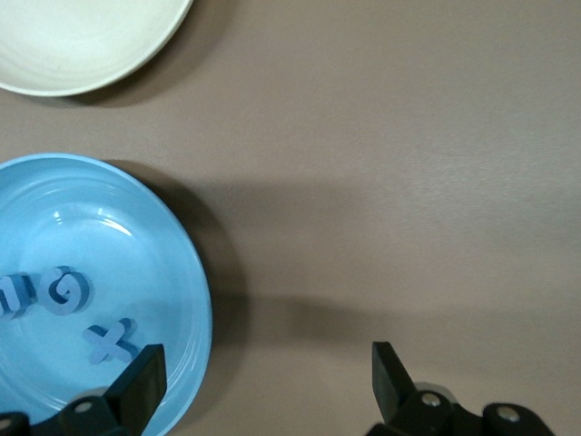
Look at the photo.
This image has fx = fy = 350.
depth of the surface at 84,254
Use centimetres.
I'd estimate 23.5 centimetres.
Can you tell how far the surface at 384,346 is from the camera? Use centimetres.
The camera is 14.1 centimetres from the surface at 384,346.
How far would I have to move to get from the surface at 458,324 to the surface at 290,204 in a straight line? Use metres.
My estimate is 0.125 metres.
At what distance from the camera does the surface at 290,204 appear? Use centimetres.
Its depth is about 21.9 centimetres.
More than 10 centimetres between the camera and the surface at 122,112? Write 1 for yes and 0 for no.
1
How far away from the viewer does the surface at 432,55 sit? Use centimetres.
Roughly 20.0 centimetres.
